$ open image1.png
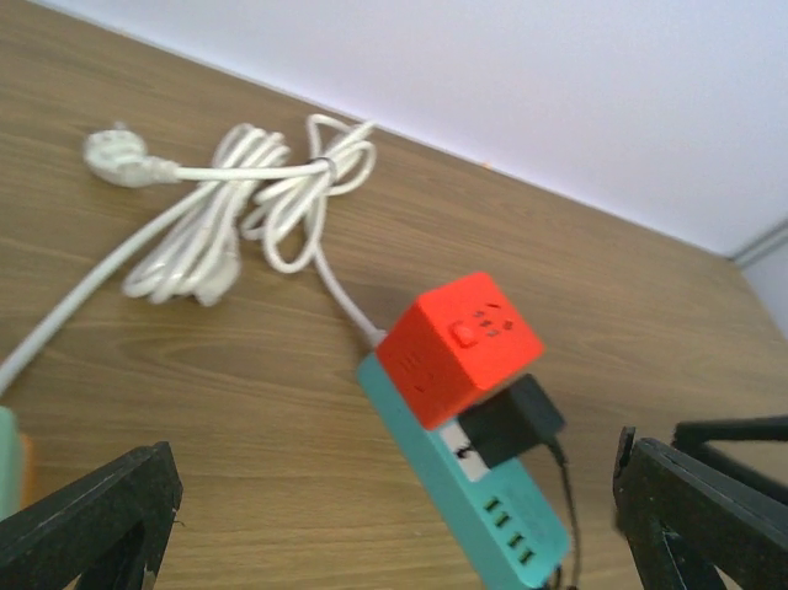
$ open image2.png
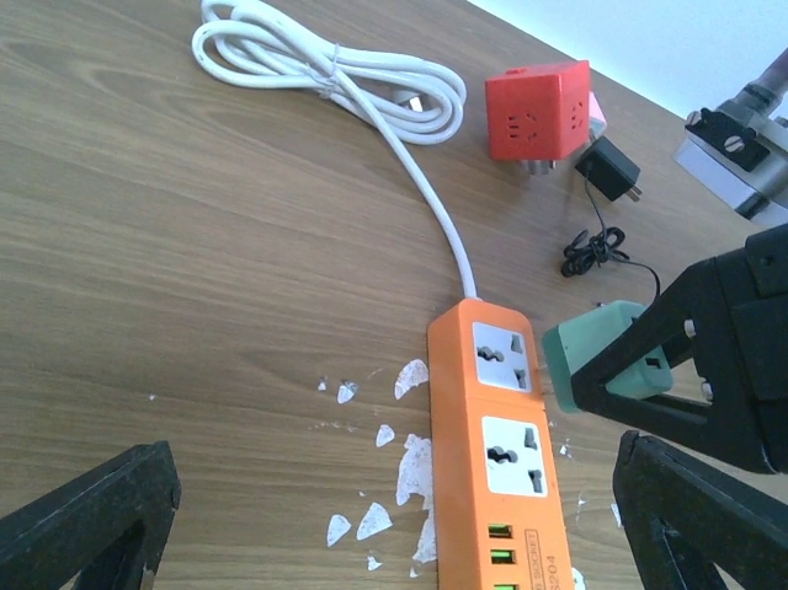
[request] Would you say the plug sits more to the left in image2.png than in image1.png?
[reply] No.
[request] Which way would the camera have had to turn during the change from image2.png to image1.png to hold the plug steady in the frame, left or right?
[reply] Left.
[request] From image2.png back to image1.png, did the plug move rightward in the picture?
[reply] No.
